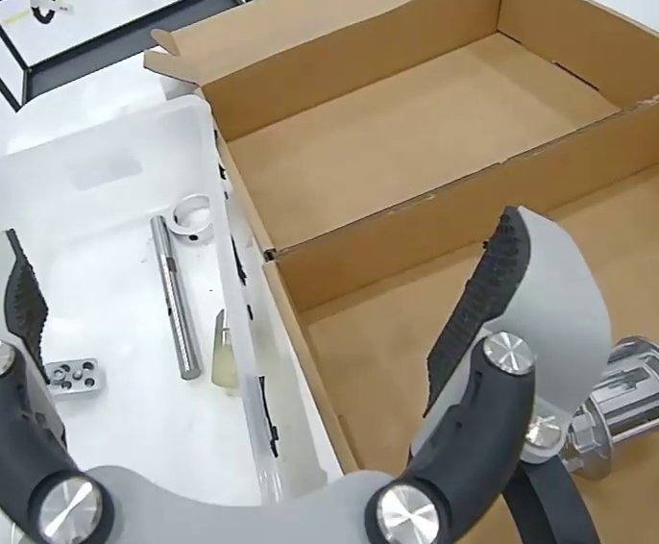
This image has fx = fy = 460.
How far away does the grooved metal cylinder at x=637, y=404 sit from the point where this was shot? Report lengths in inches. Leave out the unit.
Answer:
9.0
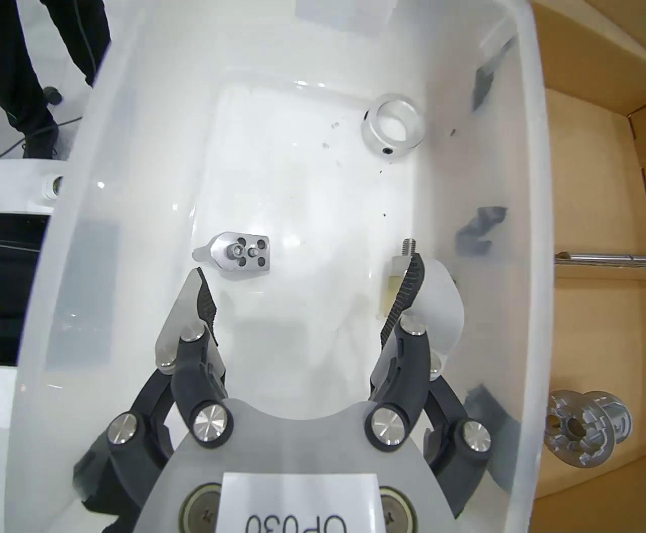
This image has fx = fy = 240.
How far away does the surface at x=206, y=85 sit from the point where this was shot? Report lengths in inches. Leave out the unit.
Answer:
6.7
